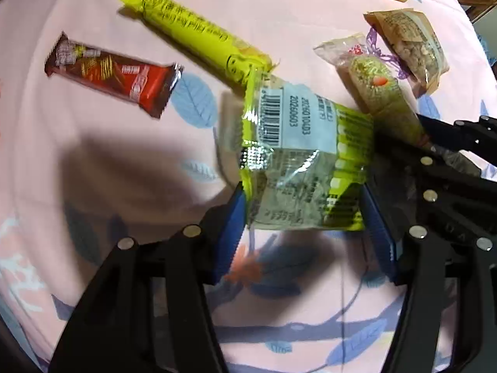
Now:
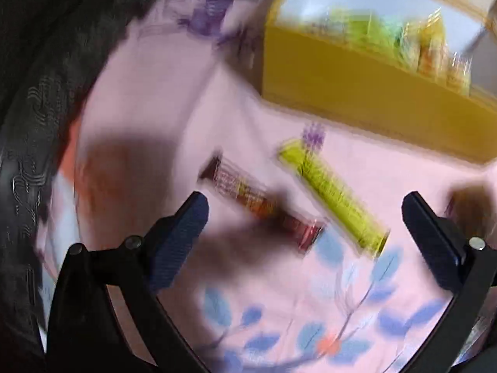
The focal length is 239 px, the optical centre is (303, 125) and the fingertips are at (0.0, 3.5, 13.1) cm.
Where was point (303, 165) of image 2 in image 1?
[144, 3]
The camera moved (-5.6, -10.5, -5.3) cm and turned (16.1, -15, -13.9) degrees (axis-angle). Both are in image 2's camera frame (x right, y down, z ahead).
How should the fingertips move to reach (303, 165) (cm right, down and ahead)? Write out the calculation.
Match in image 1: (144, 3)
Lens distortion: too large to triangulate
Depth ≈ 22.3 cm
Right of the camera = (x - centre x) × depth / focal length = (303 - 303) × 22.3 / 239 = 0.0 cm
Down from the camera = (y - centre y) × depth / focal length = (165 - 125) × 22.3 / 239 = 3.7 cm
Offset = (right, down, depth) - fingertips = (0.0, 3.7, 22.3) - (0.0, 3.5, 13.1) = (0.0, 0.2, 9.2) cm
Between the fingers? no
